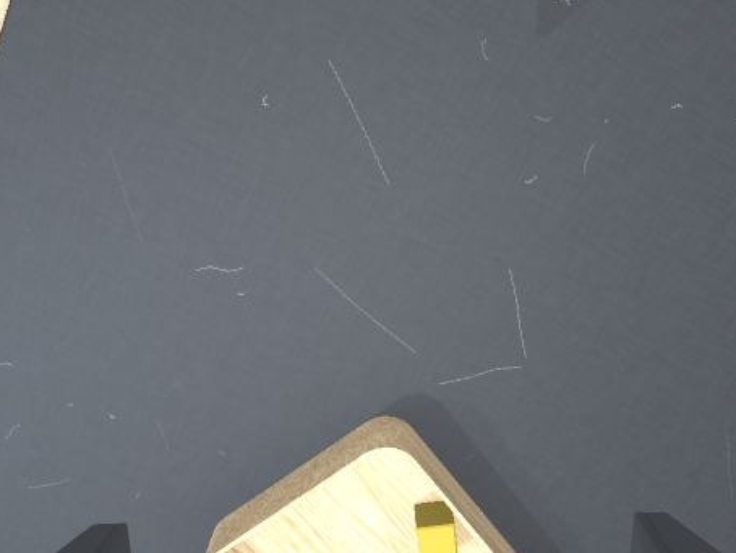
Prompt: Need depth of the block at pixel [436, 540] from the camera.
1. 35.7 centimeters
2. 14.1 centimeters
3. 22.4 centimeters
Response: 1

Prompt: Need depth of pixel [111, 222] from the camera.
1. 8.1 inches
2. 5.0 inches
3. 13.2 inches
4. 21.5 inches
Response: 3

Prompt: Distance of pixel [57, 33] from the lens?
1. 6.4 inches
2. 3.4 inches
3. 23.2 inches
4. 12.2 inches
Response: 4

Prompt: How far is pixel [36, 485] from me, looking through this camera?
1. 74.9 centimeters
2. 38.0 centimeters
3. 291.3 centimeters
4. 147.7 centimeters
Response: 2

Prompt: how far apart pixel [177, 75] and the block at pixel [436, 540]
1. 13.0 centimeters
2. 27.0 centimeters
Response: 2

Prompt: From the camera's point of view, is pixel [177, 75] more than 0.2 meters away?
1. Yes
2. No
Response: 1

